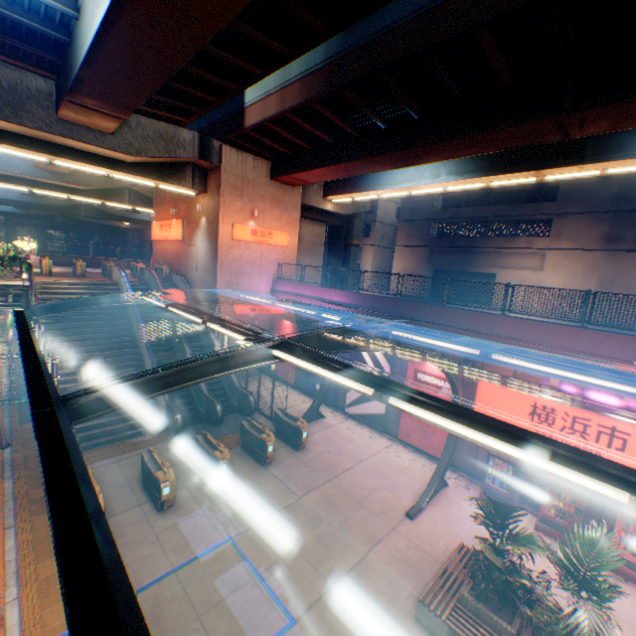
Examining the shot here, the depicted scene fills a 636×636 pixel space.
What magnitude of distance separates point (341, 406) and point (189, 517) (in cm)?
1026

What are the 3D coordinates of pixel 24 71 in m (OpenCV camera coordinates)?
(-12.12, -10.19, 13.12)

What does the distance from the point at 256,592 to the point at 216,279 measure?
1622 cm

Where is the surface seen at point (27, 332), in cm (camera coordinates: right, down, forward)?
(-597, 30, 654)

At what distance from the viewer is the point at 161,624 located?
7270mm

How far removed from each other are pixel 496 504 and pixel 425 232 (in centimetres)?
3300

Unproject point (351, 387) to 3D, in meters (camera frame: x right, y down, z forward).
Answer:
(0.46, 0.96, 4.43)

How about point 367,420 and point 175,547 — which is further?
point 367,420

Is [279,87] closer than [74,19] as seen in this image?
No

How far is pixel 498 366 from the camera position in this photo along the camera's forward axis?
12.7 meters

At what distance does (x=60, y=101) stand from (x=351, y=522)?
2006 centimetres

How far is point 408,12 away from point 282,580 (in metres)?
17.4

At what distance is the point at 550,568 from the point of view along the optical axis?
9.63m

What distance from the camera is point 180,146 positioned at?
17703 mm

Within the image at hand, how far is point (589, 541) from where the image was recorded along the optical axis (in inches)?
267

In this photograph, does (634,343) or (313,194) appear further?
(313,194)

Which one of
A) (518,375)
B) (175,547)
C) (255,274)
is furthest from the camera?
(255,274)

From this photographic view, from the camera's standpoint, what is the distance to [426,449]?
1491 cm

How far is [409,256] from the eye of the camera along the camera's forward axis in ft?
124

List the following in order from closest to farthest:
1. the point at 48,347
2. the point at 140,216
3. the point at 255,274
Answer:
1. the point at 48,347
2. the point at 255,274
3. the point at 140,216

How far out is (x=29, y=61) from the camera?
12609mm

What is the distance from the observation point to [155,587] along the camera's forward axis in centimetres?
805

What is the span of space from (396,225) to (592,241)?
22.4 m
